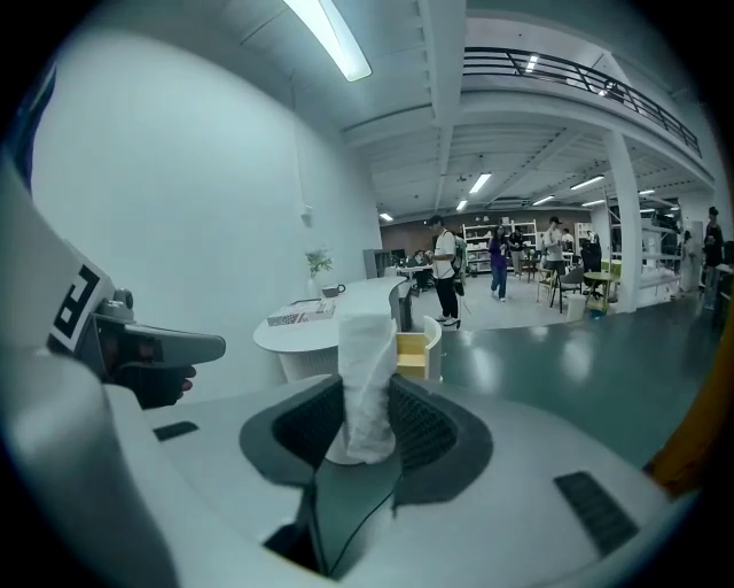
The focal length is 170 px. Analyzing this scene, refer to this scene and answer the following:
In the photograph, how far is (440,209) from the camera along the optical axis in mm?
4816

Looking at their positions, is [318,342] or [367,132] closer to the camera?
[318,342]

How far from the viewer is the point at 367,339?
105 millimetres

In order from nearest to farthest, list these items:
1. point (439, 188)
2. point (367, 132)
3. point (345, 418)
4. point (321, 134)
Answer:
point (345, 418)
point (321, 134)
point (367, 132)
point (439, 188)

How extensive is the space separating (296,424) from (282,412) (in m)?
0.012

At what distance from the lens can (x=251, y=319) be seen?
699 millimetres

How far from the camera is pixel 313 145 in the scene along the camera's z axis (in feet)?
3.817

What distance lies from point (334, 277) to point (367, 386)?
4.412 feet

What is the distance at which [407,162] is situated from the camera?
2655mm

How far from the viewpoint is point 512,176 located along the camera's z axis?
289.1cm

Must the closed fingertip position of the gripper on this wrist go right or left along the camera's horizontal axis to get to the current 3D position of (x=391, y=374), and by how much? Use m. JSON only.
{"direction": "right", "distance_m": 0.023}

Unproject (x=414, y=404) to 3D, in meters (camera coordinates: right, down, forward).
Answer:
(0.026, 0.059, 0.081)

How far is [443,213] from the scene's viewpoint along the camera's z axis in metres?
4.773

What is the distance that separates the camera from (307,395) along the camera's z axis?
0.253 ft

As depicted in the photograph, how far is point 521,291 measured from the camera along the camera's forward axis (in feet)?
10.085

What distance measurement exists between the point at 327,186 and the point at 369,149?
1598 mm

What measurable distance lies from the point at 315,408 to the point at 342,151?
2.339m

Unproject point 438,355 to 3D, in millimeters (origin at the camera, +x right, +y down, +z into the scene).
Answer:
(225, 193, 497)

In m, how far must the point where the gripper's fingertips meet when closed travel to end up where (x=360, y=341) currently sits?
0.023

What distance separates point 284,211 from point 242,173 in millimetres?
320

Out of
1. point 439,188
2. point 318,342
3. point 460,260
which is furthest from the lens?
point 439,188

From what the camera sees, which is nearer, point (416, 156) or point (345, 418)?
point (345, 418)

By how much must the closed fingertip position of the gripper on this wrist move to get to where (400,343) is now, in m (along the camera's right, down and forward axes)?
(0.156, 0.165, 0.611)

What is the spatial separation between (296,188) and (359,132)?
4.905 ft

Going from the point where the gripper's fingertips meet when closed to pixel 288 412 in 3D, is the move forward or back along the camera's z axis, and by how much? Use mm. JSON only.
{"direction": "back", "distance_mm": 44}

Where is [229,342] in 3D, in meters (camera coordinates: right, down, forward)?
(-0.554, 0.204, 0.588)
